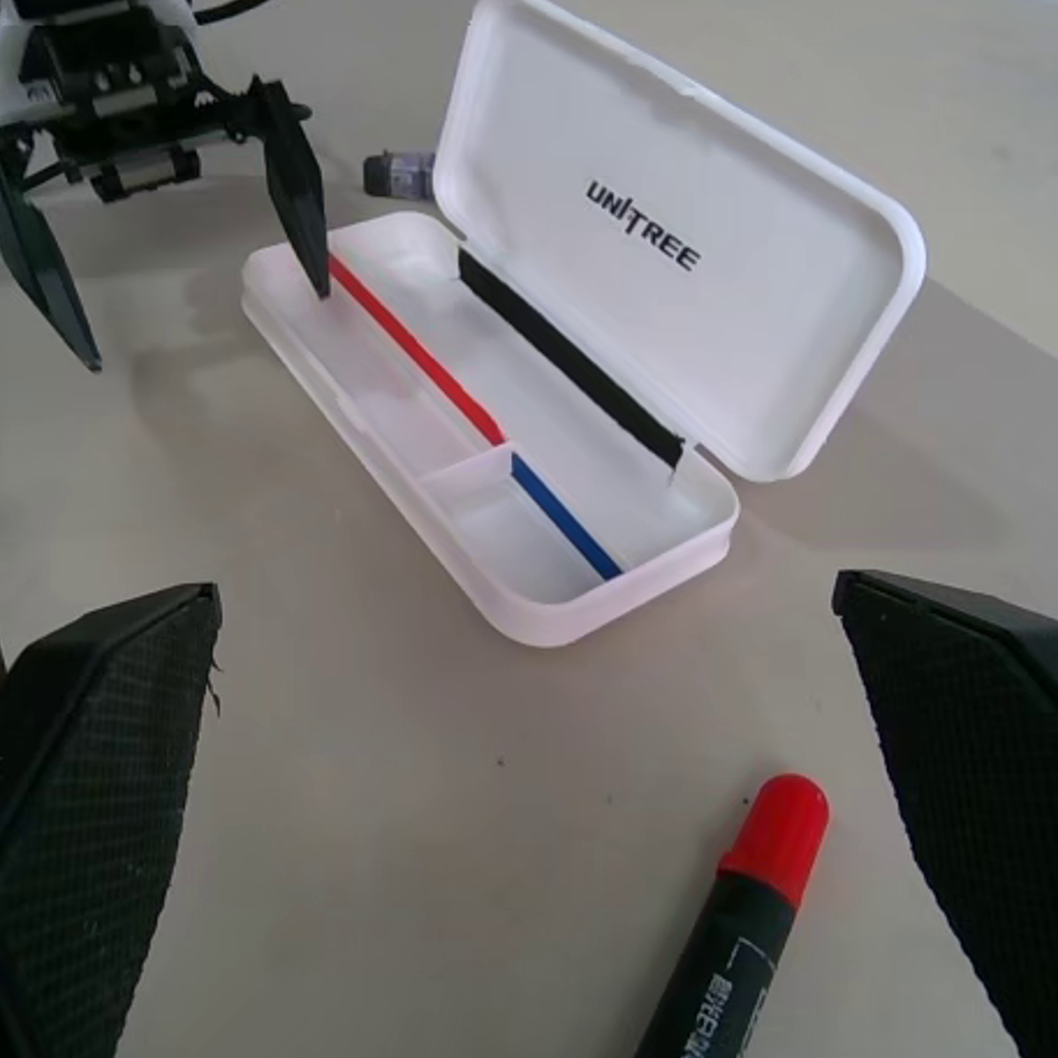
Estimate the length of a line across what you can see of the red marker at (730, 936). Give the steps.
Actual size ≈ 1.8 cm
Opposite edges: (698, 922), (778, 957)
Size in the image = √((778 - 698)² + (957 - 922)²) = 87 px
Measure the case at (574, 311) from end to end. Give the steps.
Actual size ≈ 15.3 cm
Opposite edges: (398, 507), (750, 116)
Size in the image = √((750 - 398)² + (507 - 116)²) = 526 px
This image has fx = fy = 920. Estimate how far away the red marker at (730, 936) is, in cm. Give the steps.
Distance = focal length × actual size / size in the image = 920 × 1.8 / 87 = 19.0 cm
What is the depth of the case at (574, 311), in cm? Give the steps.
Distance = focal length × actual size / size in the image = 920 × 15.3 / 526 = 26.8 cm
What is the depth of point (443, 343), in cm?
35.1
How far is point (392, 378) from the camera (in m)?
0.335
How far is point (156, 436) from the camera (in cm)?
31.7
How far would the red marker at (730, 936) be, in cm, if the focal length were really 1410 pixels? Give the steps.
Distance = focal length × actual size / size in the image = 1410 × 1.8 / 87 = 29.2 cm
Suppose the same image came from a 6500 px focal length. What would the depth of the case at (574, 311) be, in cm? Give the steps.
Distance = focal length × actual size / size in the image = 6500 × 15.3 / 526 = 189.1 cm
